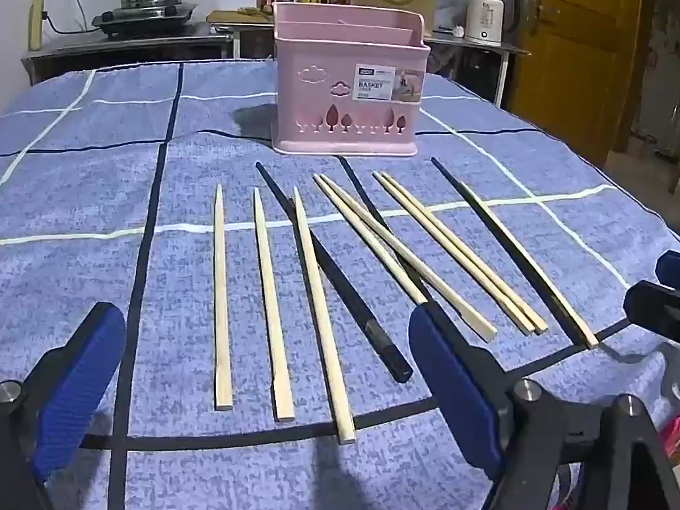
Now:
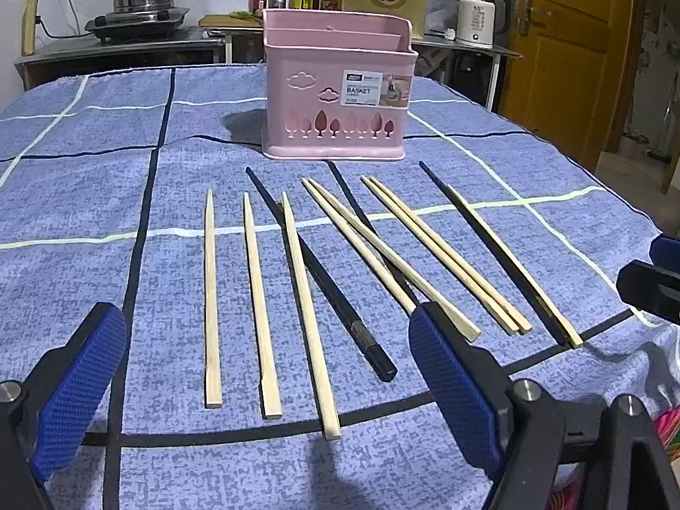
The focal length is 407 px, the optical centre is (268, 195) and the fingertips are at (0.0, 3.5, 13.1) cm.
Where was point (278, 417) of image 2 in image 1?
[290, 419]
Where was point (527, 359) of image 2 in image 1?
[543, 359]
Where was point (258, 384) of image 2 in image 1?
[270, 386]
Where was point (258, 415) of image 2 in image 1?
[270, 418]
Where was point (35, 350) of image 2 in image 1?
[39, 349]
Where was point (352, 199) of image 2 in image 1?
[365, 195]
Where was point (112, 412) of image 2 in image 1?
[118, 414]
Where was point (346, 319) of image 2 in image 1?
[360, 318]
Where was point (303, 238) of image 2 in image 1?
[316, 235]
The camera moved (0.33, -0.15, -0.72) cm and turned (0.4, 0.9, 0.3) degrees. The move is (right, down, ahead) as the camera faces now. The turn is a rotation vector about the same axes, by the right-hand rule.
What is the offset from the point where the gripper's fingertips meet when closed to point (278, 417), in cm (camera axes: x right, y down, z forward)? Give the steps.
Match in image 1: (290, 419)
Lens distortion: too large to triangulate
Depth by eye: about 16.0 cm
Right of the camera: about 0.4 cm
Down from the camera: about 9.8 cm
Offset = (right, down, depth) - fingertips = (0.4, 9.8, 16.0) - (0.0, 3.5, 13.1) = (0.4, 6.3, 2.9) cm
Between the fingers? no
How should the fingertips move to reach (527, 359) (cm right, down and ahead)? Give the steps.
Match in image 1: (543, 359)
Lens distortion: too large to triangulate
Depth by eye: about 17.9 cm
Right of the camera: about 14.4 cm
Down from the camera: about 9.1 cm
Offset = (right, down, depth) - fingertips = (14.4, 9.1, 17.9) - (0.0, 3.5, 13.1) = (14.4, 5.6, 4.8) cm
Between the fingers? no
